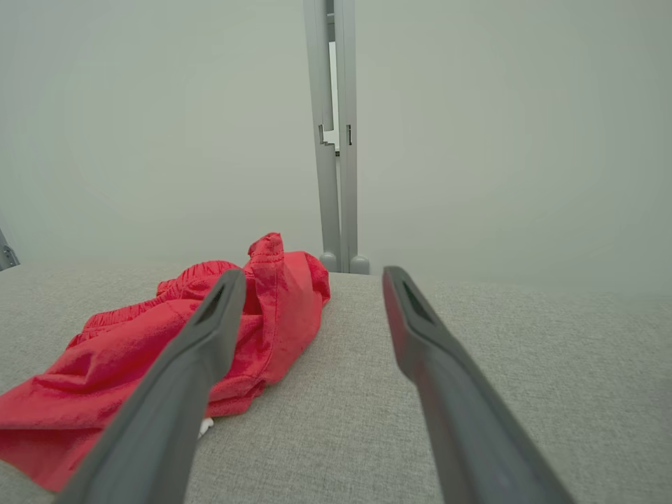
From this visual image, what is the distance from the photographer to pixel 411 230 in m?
0.68

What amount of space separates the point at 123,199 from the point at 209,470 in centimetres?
78.4

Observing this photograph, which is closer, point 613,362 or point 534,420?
point 534,420

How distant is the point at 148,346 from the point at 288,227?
555 mm

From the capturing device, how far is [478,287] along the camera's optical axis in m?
0.39

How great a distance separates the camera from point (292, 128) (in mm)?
650

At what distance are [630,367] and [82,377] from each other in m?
0.38

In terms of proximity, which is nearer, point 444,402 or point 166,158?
point 444,402

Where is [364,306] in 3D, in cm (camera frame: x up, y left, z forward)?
(-5.4, -2.8, 35.1)

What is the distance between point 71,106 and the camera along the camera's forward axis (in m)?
0.71

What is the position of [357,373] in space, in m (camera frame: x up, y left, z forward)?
(-0.092, -0.016, 0.265)

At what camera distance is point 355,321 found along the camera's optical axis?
1.071ft

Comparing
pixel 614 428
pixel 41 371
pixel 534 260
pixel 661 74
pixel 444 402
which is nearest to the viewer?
pixel 444 402

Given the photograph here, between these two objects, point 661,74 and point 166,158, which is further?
point 166,158

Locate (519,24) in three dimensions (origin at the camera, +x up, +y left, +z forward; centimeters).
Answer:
(33.0, -26.5, 51.4)

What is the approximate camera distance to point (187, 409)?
6.9cm

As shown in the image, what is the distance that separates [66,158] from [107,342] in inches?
32.80

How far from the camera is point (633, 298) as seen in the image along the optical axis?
361mm

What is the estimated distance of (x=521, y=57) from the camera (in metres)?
0.53

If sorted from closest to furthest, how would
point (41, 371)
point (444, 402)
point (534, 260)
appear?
point (444, 402) → point (41, 371) → point (534, 260)

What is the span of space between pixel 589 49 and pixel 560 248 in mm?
314

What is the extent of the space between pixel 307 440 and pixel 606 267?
654 mm

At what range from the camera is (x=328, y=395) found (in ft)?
0.81
